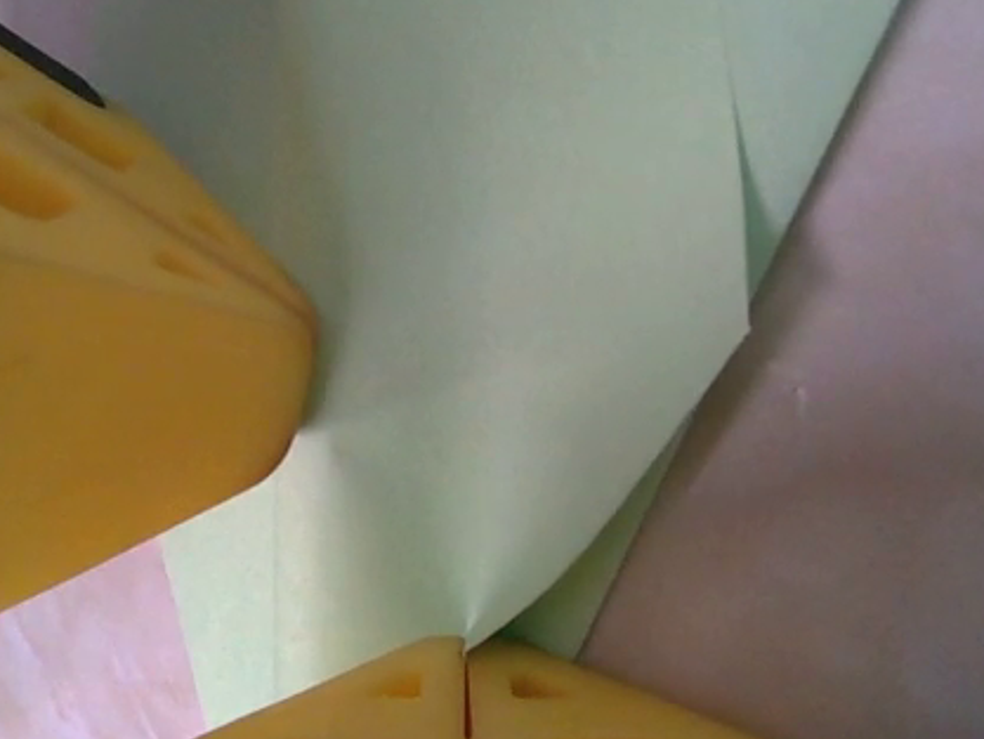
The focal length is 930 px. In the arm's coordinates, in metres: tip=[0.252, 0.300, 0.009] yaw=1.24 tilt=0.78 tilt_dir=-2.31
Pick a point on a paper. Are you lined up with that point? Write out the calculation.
Paper: at (487, 154)
Spot straight below the gripper: (475, 680)
Gap right in the image ≈ 0.002 m
Gap up in the image ≈ 0.053 m
Image right, in the arm's axes = (cos(yaw), sin(yaw)) = (cos(1.24), sin(1.24)) = (0.325, 0.946)
Image up, in the arm's axes = (-sin(yaw), cos(yaw)) = (-0.946, 0.325)
Move = gap right × image right + gap up × image up = 0.002 × (0.325, 0.946) + 0.053 × (-0.946, 0.325) = (-0.049, 0.019) m
Goal = tip + move = (0.252, 0.300) + (-0.049, 0.019) = (0.203, 0.319) m
Length of the move = √((-0.049)² + 0.019²) = 0.053 m
Lined up (within 0.02 m)? 0.053 ≥ 0.02, so no
